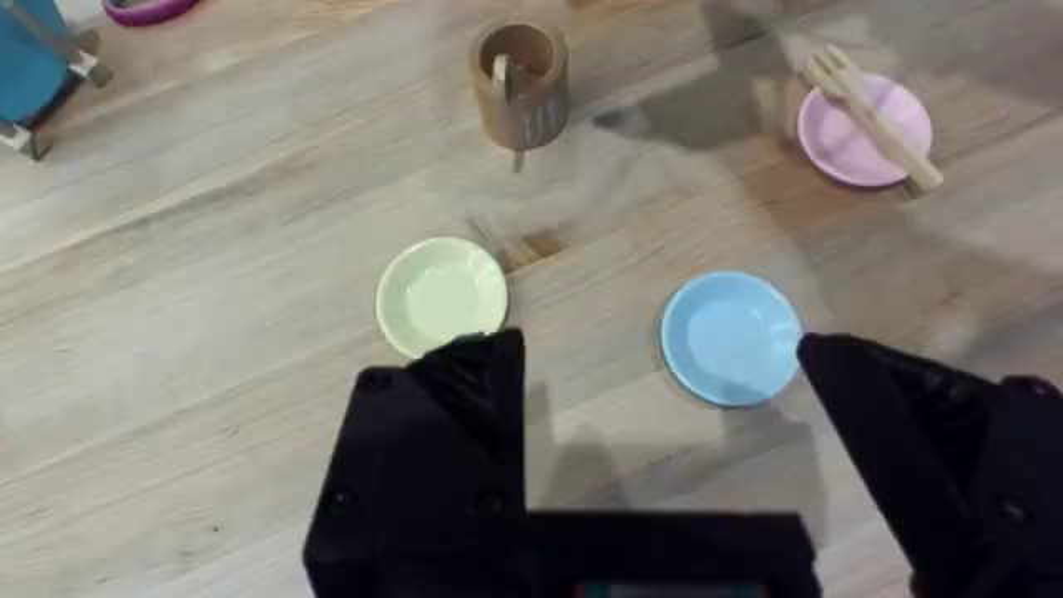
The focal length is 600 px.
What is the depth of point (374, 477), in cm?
11.2
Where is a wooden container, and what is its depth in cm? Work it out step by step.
Pixel: (522, 115)
Edges: (473, 87), (567, 84)
Span in the image = √((567 - 473)² + (87 - 84)²) = 94 px
Physical span ≈ 5.6 cm
Distance from the camera = focal length · physical span / span in the image = 600 · 5.6 / 94 = 35.7 cm
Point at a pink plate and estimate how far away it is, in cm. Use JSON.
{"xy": [839, 148], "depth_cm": 38.1}
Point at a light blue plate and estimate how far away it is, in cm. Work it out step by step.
Pixel: (728, 323)
Edges: (731, 273), (731, 406)
Span in the image = 406 - 273 = 133 px
Physical span ≈ 7.7 cm
Distance from the camera = focal length · physical span / span in the image = 600 · 7.7 / 133 = 34.7 cm
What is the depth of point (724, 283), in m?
0.356
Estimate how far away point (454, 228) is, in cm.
38.8
